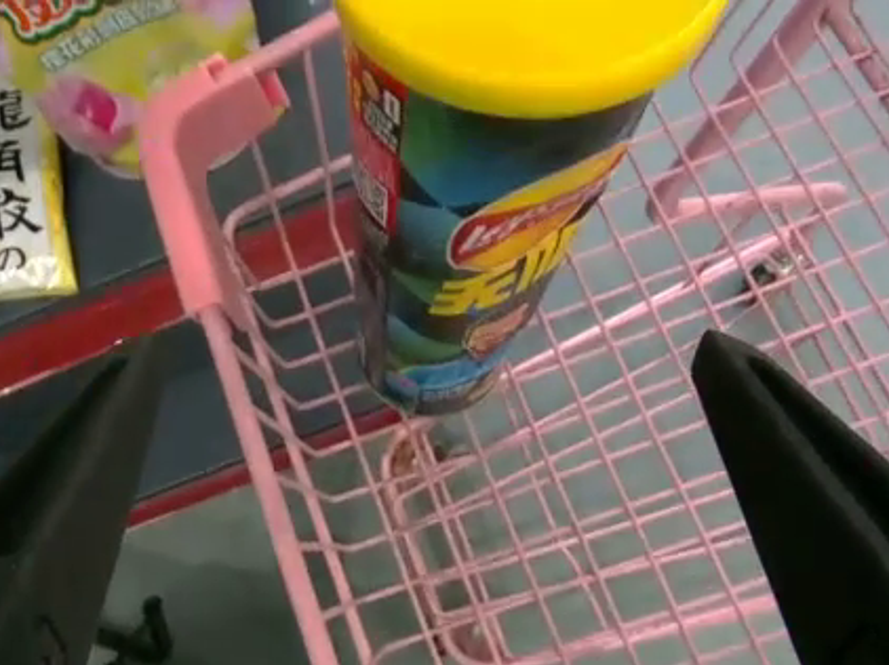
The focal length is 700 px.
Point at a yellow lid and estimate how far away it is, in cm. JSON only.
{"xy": [546, 59], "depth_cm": 10.6}
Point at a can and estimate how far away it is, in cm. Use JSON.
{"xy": [498, 87], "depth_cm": 10.6}
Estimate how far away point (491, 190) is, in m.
0.13
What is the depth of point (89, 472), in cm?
8.8
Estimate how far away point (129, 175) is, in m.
0.45
